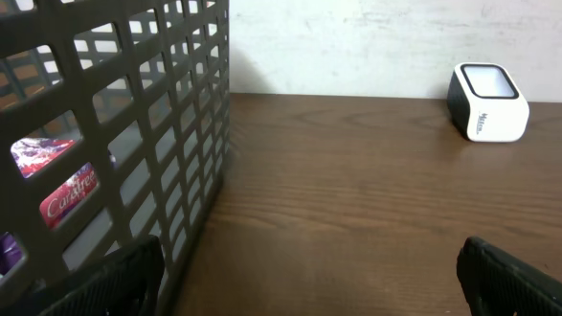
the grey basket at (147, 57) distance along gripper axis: 3.6in
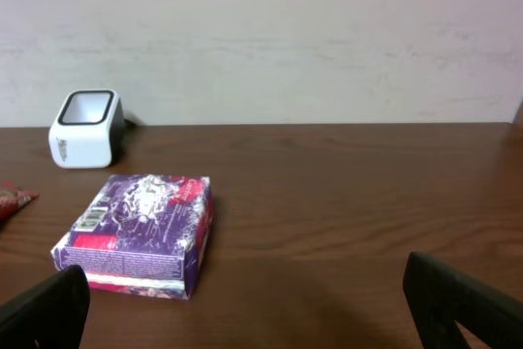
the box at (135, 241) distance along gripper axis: 5.5in
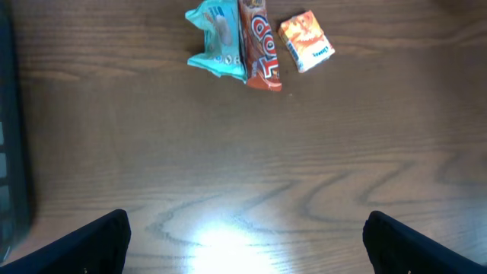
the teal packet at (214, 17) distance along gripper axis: 11.1in
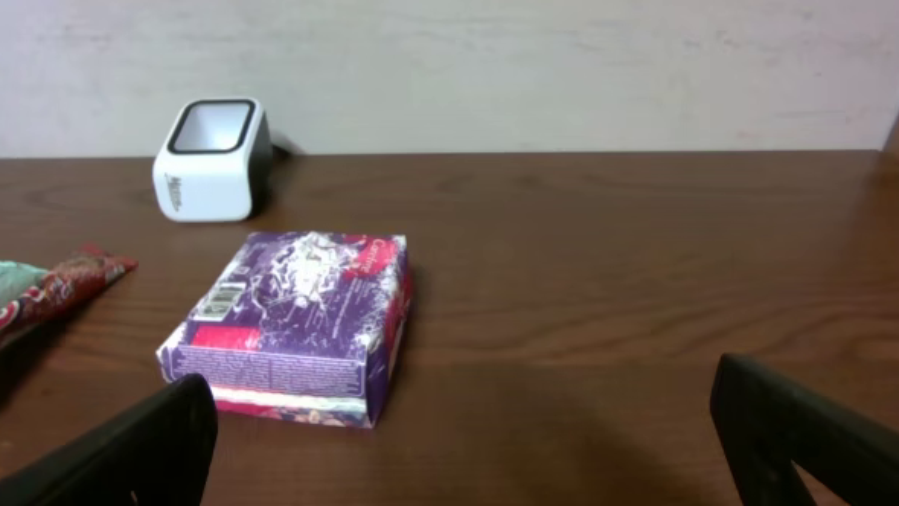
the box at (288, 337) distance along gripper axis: 5.5in
